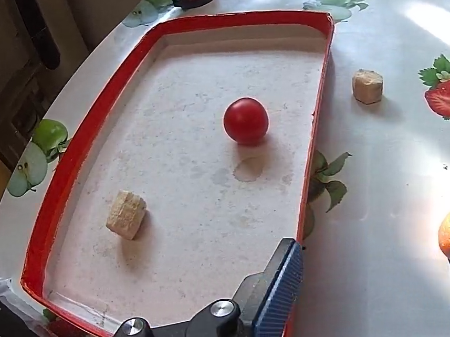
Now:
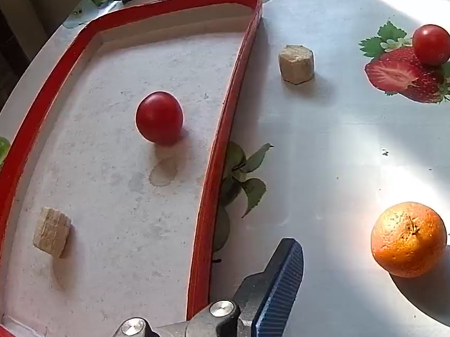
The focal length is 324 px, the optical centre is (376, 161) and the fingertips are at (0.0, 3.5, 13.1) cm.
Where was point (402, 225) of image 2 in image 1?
out of view
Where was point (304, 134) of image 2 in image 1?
[377, 147]
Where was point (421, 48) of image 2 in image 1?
out of view
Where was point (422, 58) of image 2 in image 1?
out of view
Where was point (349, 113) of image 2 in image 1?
[414, 132]
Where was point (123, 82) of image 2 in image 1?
[197, 85]
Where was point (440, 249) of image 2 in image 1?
out of view
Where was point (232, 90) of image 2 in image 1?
[318, 104]
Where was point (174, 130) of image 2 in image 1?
[260, 134]
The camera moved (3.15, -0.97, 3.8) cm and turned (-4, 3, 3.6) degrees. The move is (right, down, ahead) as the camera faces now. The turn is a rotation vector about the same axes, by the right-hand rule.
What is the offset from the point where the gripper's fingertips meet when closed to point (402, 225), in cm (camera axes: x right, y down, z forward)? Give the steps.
In image 1: out of view, so can't triangulate
Depth: about 13.7 cm
Right of the camera = (x - centre x) * depth / focal length = (402 - 376) * 13.7 / 324 = 1.1 cm
Down from the camera = (y - centre y) * depth / focal length = (225 - 161) * 13.7 / 324 = 2.7 cm
From the fingertips = (right, down, depth) - fingertips = (1.1, 2.7, 13.7) - (0.0, 3.5, 13.1) = (1.1, -0.8, 0.6) cm
Between the fingers? maybe
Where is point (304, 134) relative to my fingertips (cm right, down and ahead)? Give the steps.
In image 1: (377, 147)
Lens distortion: small
Corrected for the turn = (377, 147) rotated by (4, -3, -3.6) degrees = (358, 125)
Parallax in x = 358 - 304 = 54 px
Pixels from centre = 358 - 376 = -18 px
Depth = (focal length * move right - pixels from centre * move ahead) / parallax = (324 * 3.15 - (-18) * 3.8) / 54 = (1020.6 - (-68.4)) / 54 = 1089 / 54 = 20.2 cm
Right of the camera = (x - centre x) * depth / focal length = (304 - 376) * 20.2 / 324 = -4.5 cm
Down from the camera = (y - centre y) * depth / focal length = (134 - 161) * 20.2 / 324 = -1.7 cm
From the fingertips = (right, down, depth) - fingertips = (-4.5, -1.7, 20.2) - (0.0, 3.5, 13.1) = (-4.5, -5.2, 7.1) cm
Between the fingers? no
